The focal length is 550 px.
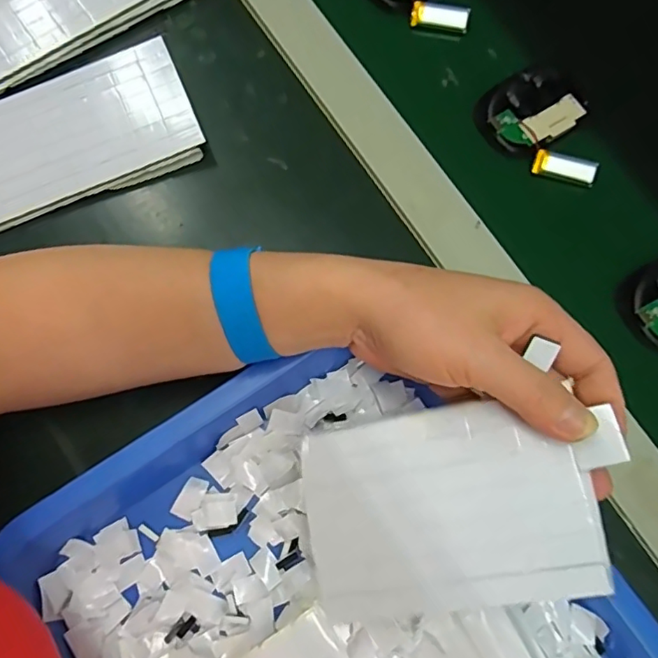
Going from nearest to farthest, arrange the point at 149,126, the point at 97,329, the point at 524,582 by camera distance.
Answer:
1. the point at 524,582
2. the point at 97,329
3. the point at 149,126

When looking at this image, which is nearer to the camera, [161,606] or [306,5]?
[161,606]

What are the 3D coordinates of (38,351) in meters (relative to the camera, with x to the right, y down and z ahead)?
(-0.137, 0.010, 0.259)

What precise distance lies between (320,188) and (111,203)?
0.14m

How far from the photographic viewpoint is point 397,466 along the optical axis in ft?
0.85

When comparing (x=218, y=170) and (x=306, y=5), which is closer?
(x=218, y=170)

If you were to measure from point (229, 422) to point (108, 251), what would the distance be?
4.26 inches

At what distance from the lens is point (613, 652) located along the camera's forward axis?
28.7cm

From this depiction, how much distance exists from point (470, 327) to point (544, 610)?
16.7cm

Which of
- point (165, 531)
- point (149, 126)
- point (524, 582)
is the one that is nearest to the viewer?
point (524, 582)

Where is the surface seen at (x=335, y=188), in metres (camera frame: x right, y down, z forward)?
(0.004, -0.094, 0.368)

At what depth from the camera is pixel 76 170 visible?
1.156ft

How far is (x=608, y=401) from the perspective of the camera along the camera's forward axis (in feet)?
0.80

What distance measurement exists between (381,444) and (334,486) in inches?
1.20

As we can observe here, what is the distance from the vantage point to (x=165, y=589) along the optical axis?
0.940ft

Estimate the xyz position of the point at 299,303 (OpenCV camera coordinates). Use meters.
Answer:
(-0.014, -0.012, 0.255)

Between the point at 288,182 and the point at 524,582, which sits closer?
the point at 524,582

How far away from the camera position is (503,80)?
388 millimetres

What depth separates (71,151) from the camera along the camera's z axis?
1.167 feet

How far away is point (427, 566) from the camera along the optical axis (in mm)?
247

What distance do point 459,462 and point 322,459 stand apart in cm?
6.7

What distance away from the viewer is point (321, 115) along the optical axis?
0.38 metres
